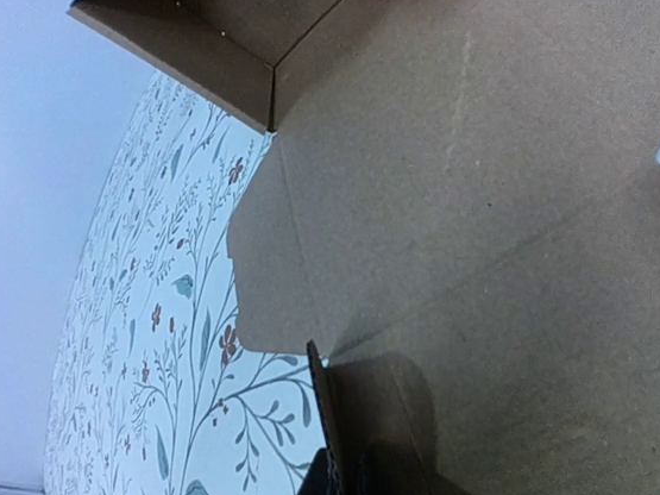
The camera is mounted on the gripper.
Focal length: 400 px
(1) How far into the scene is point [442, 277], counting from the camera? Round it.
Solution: Around 10 centimetres.
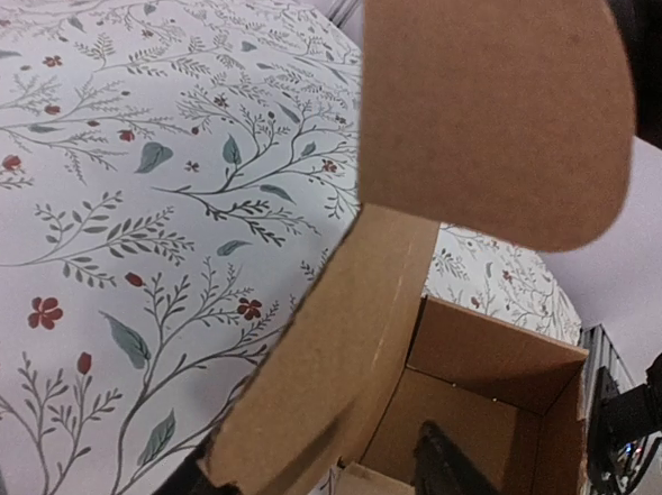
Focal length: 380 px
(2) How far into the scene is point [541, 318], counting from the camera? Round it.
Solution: Around 39 centimetres.
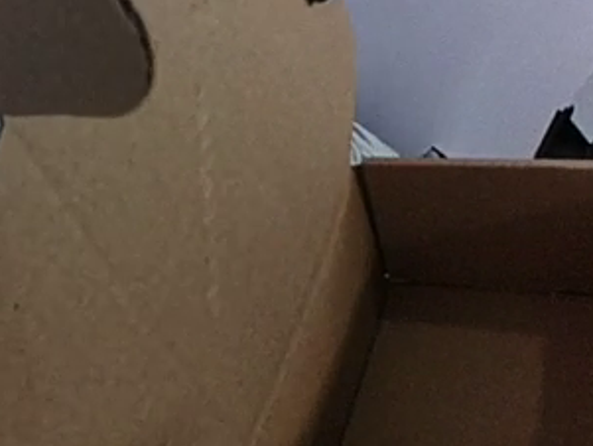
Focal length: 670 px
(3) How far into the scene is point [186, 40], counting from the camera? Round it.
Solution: Around 12 centimetres.
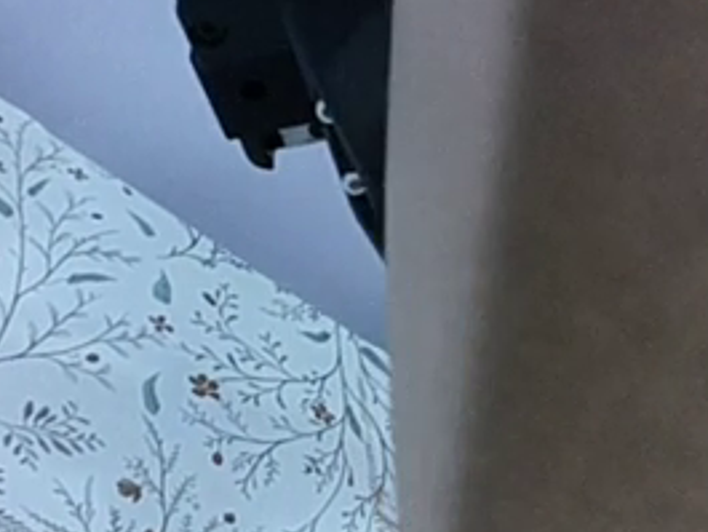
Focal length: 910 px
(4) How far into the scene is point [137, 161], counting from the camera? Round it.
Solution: Around 64 centimetres.
